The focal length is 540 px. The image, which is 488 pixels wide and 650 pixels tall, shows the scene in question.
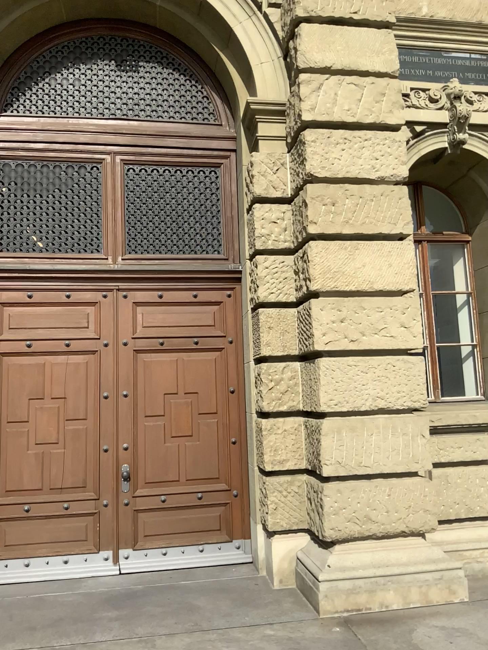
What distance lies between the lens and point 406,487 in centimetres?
445

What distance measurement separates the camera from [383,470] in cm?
439

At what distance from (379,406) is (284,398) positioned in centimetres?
87

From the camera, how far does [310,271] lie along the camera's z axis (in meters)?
4.73

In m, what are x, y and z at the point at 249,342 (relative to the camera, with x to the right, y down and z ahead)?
(0.06, 0.23, 4.95)

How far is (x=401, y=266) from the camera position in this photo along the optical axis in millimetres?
4621

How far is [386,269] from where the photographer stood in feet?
15.2

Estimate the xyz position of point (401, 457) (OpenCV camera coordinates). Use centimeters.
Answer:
(131, 115, 445)

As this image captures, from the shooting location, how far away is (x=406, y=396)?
178 inches

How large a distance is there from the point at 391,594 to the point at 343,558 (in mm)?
451

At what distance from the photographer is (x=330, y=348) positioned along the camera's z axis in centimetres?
454

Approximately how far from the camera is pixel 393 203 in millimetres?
4707

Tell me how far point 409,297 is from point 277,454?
1.84 meters

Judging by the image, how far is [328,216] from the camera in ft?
16.0

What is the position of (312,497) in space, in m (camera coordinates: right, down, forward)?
(0.61, 1.58, 4.74)
